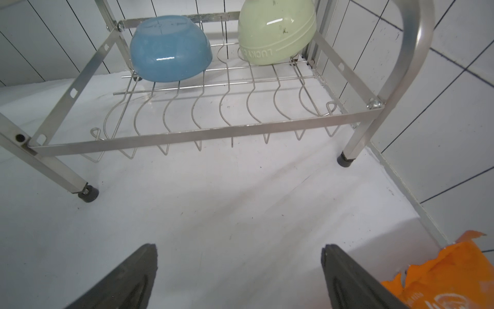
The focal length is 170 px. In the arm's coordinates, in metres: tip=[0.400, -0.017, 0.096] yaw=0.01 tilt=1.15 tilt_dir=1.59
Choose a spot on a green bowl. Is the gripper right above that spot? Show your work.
Green bowl: at (276, 24)
Going straight down, the gripper lands at: (242, 274)
Gap right in the image ≈ 0.042 m
Gap up in the image ≈ 0.234 m
Image right, in the arm's axes = (cos(yaw), sin(yaw)) = (cos(0.01), sin(0.01)) = (1.000, 0.010)
Image up, in the arm's axes = (-sin(yaw), cos(yaw)) = (-0.010, 1.000)
Move = gap right × image right + gap up × image up = 0.042 × (1.000, 0.010) + 0.234 × (-0.010, 1.000) = (0.040, 0.234) m
Target = tip + move = (0.400, -0.017) + (0.040, 0.234) = (0.440, 0.217) m
Distance to move = √(0.040² + 0.234²) = 0.237 m
Lined up (within 0.02 m)? 0.237 ≥ 0.02, so no
